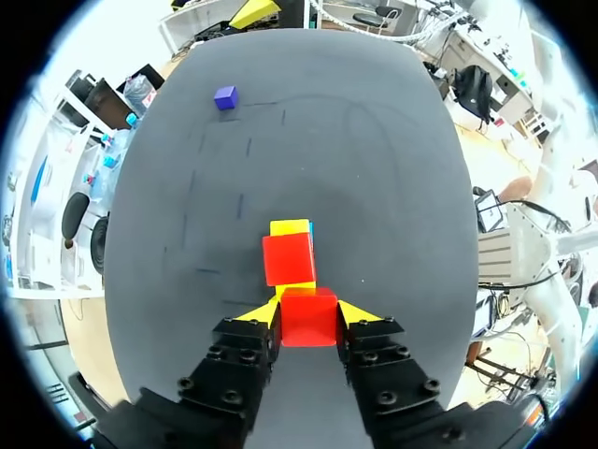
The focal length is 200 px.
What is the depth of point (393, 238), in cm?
24.0
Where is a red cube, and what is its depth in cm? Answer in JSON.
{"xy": [290, 264], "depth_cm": 11.5}
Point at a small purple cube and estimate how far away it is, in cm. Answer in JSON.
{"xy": [227, 97], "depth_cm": 24.5}
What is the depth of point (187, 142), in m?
0.260
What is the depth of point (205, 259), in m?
0.229
